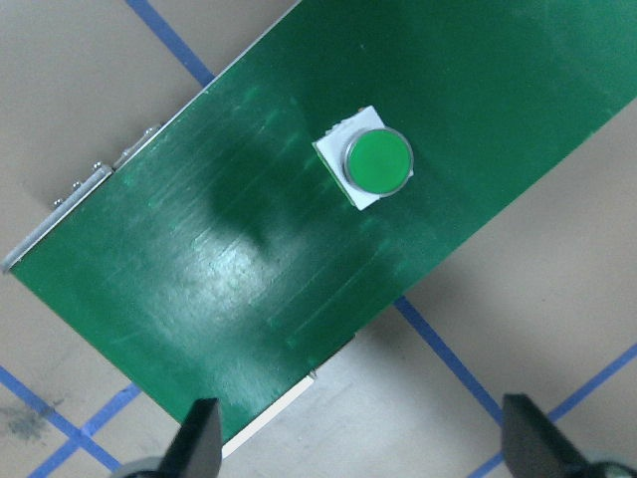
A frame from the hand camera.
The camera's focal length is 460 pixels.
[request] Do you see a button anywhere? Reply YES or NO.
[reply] YES
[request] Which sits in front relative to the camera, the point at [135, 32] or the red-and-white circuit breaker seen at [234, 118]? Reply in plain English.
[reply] No red-and-white circuit breaker in view, so I can't say.
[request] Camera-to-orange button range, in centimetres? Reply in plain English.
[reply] I can't answer that: there isn't an orange button in the photo.
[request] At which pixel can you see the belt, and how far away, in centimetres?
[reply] [250, 250], 24.1 cm
